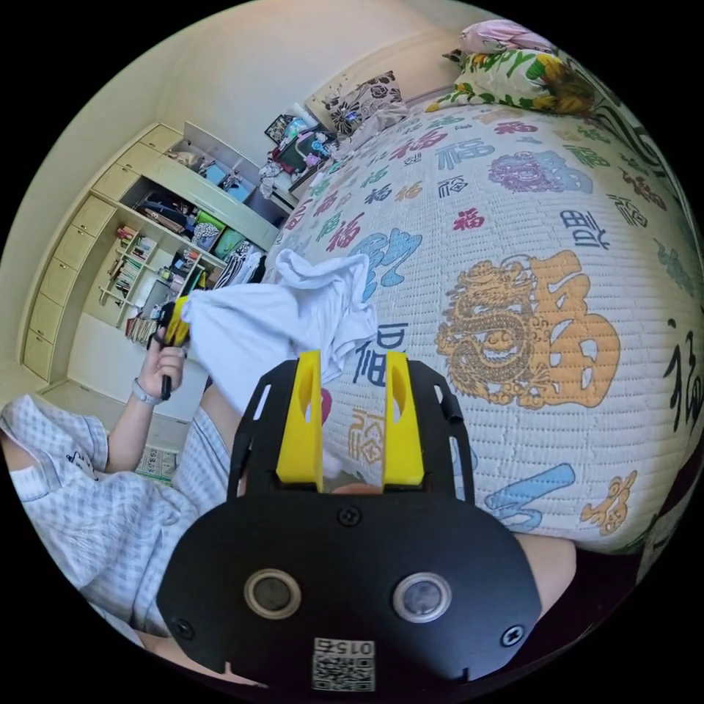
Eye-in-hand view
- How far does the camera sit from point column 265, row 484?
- roughly 5.5 cm
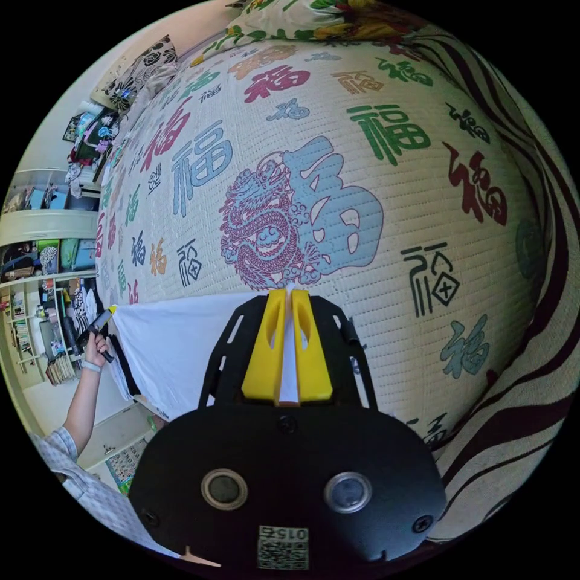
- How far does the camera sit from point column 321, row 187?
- roughly 15.6 cm
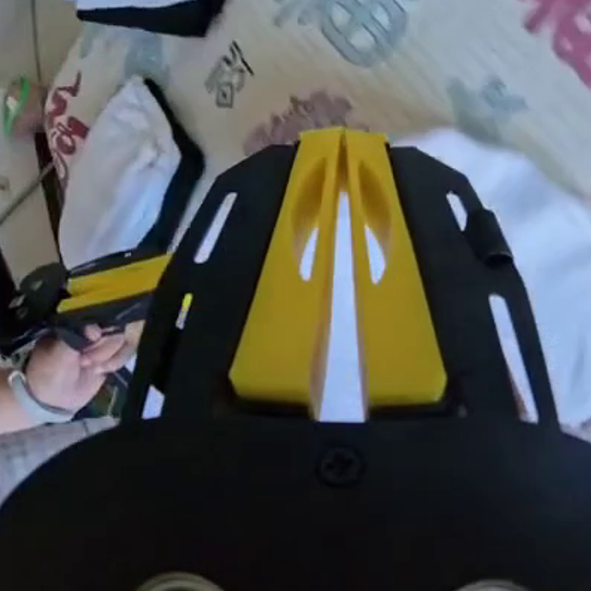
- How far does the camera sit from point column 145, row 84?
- roughly 44.4 cm
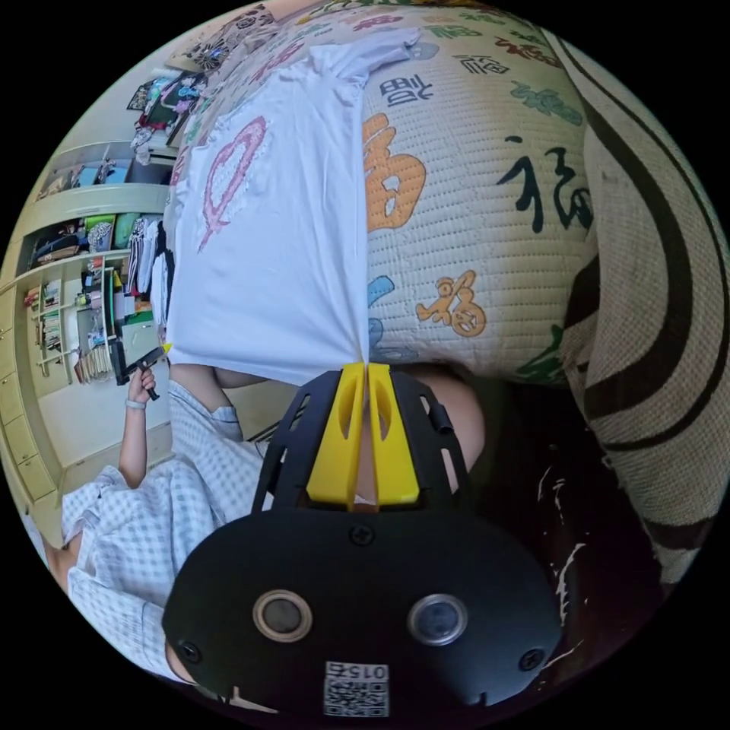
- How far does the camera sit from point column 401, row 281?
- roughly 17.9 cm
